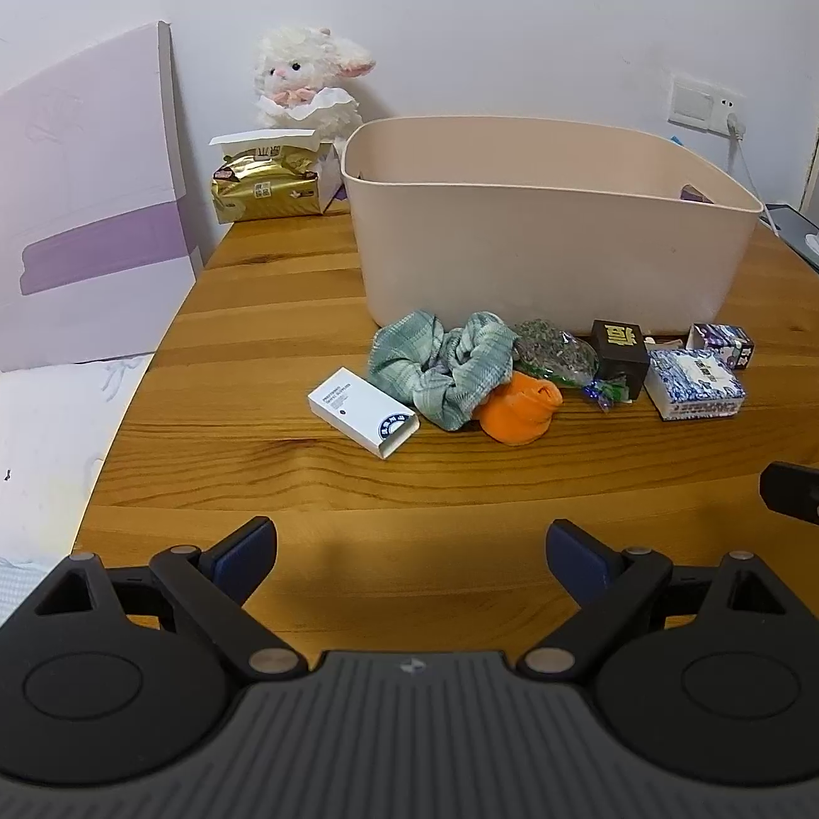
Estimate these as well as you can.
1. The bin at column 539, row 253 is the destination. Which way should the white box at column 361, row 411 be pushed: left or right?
right
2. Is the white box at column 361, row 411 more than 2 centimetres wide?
Yep.
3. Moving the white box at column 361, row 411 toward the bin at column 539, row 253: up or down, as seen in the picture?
up
